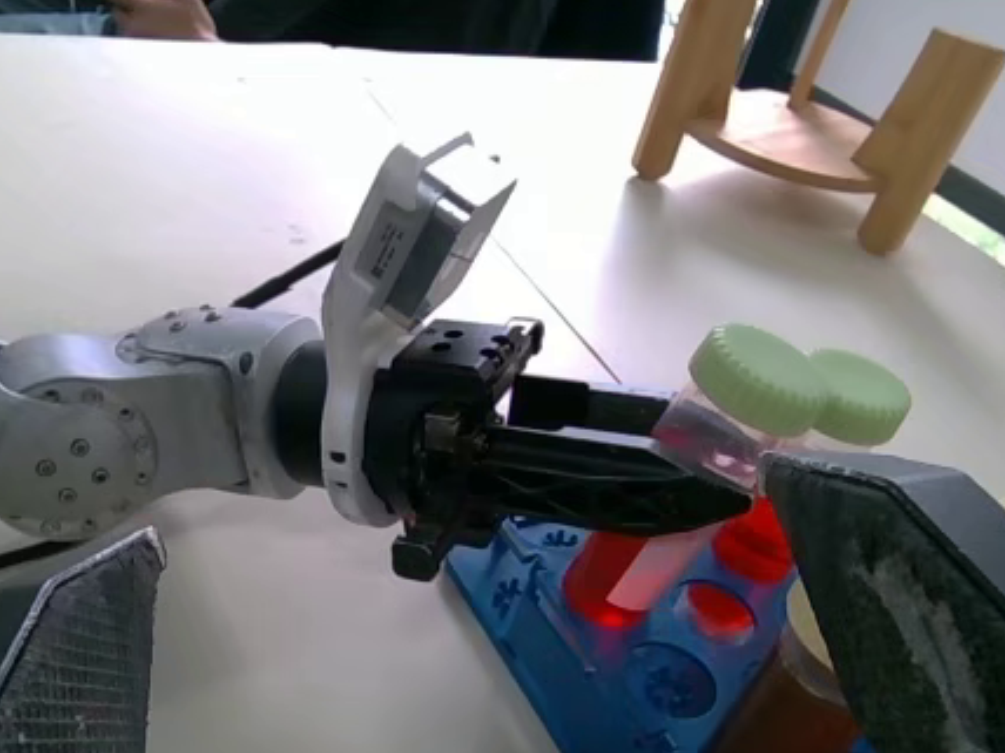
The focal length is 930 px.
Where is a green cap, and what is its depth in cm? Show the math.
Position in the image: (750, 371)
Edges: (703, 343), (815, 417)
Size in the image = √((815 − 703)² + (417 − 343)²) = 134 px
True size ≈ 3.2 cm
Depth = focal length × true size / size in the image = 930 × 3.2 / 134 = 22.2 cm
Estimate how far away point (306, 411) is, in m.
0.272
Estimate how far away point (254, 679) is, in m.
0.290
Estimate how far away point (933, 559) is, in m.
0.072
